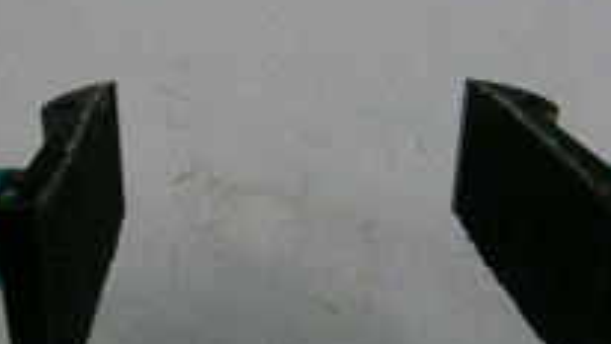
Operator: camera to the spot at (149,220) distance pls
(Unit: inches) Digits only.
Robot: 5.7
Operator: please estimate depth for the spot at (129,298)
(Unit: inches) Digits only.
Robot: 5.2
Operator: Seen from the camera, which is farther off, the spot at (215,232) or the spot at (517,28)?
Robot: spot at (517,28)
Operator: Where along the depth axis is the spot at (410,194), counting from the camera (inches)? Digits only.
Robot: 6.1
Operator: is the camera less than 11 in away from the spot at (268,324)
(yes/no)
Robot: yes
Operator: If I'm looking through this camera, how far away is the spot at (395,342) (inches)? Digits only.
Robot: 5.2
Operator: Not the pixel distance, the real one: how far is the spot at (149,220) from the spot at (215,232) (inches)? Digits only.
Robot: 0.6
